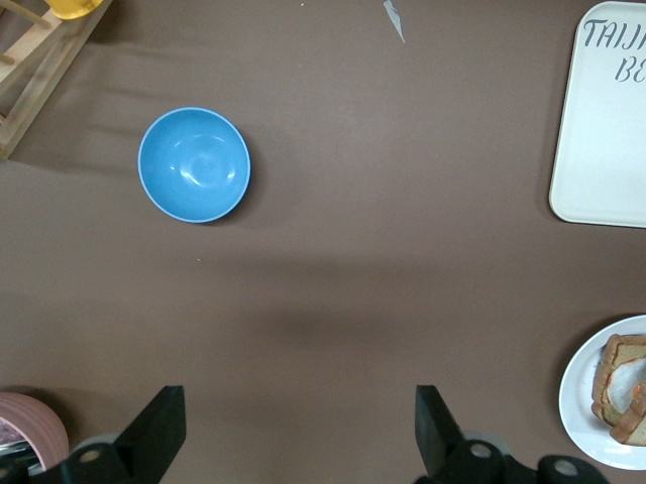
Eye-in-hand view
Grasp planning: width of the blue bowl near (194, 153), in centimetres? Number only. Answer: 13.1
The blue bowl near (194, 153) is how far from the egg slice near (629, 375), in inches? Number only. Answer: 24.8
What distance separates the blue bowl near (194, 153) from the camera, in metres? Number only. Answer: 0.495
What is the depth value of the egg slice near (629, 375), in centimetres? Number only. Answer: 50.5
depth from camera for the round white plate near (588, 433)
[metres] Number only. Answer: 0.535
